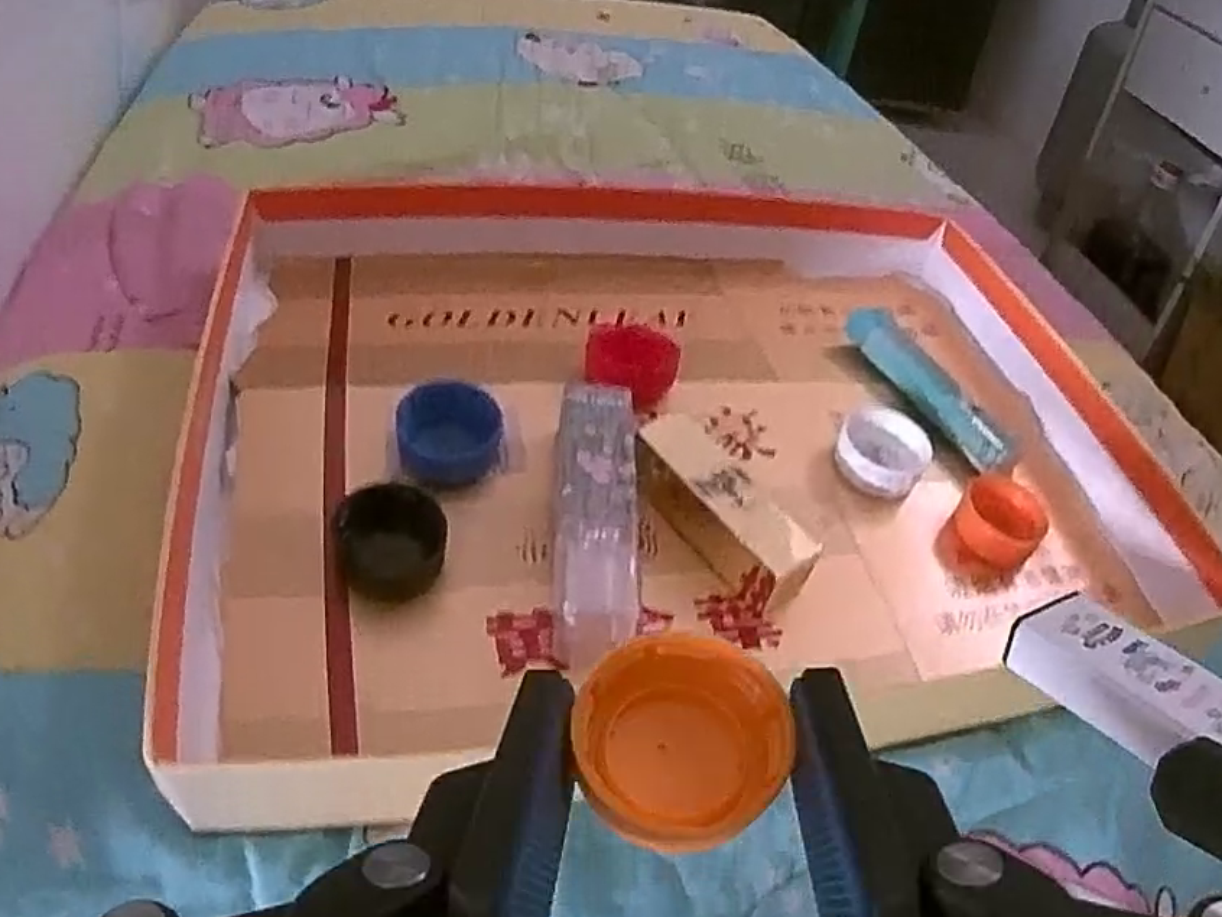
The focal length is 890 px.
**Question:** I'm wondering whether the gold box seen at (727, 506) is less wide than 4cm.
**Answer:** yes

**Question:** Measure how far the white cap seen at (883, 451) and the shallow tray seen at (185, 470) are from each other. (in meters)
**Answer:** 0.208m

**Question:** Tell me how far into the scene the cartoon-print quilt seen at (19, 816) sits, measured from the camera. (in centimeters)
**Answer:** 14.4cm

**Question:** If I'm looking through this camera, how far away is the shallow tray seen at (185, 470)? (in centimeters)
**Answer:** 19.1cm

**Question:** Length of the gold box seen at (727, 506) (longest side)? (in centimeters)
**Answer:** 6.3cm

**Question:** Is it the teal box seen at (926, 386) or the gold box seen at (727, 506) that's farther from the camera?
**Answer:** the teal box

